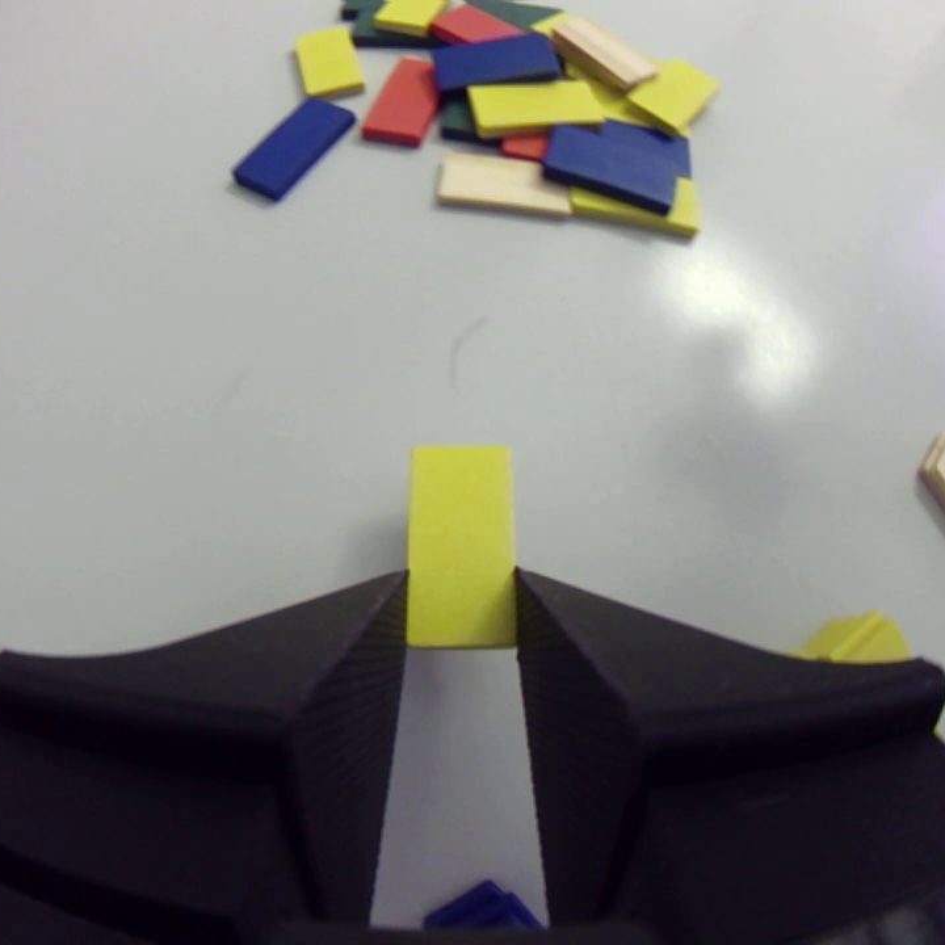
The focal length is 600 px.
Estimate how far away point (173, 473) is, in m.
0.147
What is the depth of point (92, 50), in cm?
20.9
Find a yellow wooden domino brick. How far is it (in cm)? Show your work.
Position in the image: (458, 474)
Opposite edges: (460, 448), (460, 647)
Apparent size = 647 − 448 = 199 px
Real size ≈ 4.9 cm
Depth = focal length × real size ÷ apparent size = 600 × 4.9 ÷ 199 = 14.8 cm
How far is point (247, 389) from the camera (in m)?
0.155
